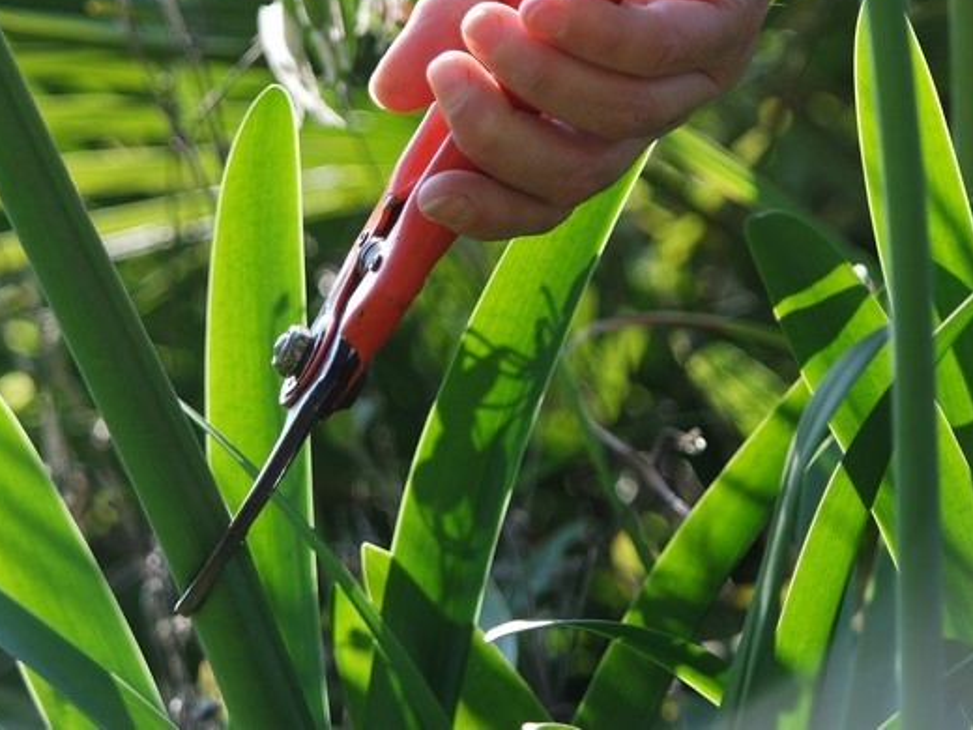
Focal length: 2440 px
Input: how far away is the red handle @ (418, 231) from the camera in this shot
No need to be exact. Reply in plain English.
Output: Around 22 in.
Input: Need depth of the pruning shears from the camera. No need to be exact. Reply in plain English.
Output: Looks like 23 in.
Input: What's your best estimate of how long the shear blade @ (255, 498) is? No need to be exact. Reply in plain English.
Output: 2 in or so.
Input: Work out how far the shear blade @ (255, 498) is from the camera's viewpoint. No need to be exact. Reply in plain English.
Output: 21 in from the camera.
